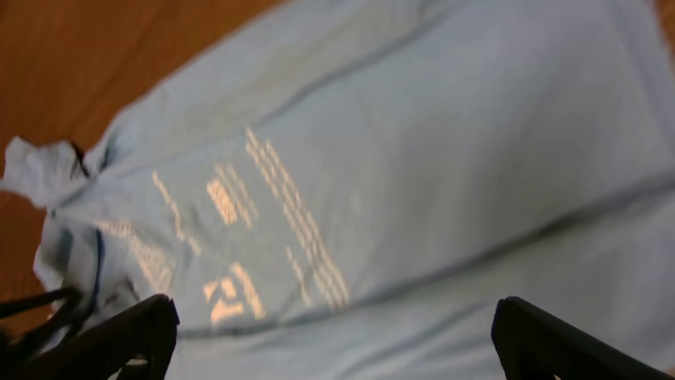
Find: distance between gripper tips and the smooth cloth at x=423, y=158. 170 millimeters
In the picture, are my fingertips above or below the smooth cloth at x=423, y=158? below
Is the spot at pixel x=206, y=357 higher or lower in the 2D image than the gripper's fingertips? lower
